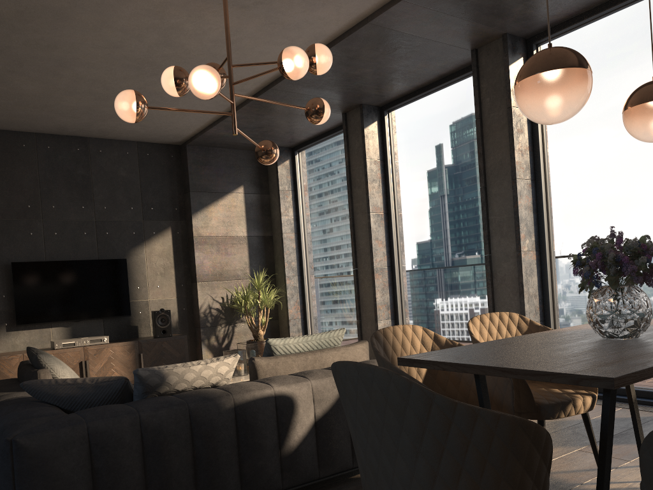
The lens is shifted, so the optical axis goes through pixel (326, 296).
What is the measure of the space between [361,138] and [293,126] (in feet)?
3.37

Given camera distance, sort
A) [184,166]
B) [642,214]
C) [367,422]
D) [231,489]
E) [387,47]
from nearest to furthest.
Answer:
[367,422] → [231,489] → [642,214] → [387,47] → [184,166]

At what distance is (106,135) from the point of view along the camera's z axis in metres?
6.87

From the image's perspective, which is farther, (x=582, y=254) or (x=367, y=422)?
(x=582, y=254)

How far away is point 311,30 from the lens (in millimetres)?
4449

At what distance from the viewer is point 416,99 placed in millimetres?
5946

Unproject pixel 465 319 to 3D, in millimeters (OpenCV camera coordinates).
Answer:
(1380, 226, 5605)

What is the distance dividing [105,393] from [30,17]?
2.96 m

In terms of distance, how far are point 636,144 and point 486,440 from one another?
3.69 meters

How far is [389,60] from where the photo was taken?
16.6ft

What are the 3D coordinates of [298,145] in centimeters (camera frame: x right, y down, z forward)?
(-39, -208, 779)

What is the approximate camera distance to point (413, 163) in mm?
6043

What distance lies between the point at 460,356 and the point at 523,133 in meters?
3.48

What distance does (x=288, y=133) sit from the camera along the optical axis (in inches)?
282

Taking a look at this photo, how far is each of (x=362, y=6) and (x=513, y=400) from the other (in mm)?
3163

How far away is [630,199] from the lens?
421 cm

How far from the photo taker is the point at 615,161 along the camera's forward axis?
4.28 metres

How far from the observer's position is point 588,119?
4.43m

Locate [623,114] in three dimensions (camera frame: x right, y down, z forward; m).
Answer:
(1.20, -0.73, 2.27)

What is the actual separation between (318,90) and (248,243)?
2.75 m

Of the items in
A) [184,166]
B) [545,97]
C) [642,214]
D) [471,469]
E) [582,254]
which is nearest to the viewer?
[471,469]

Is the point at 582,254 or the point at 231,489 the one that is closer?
the point at 582,254

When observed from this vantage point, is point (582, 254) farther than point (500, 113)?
No
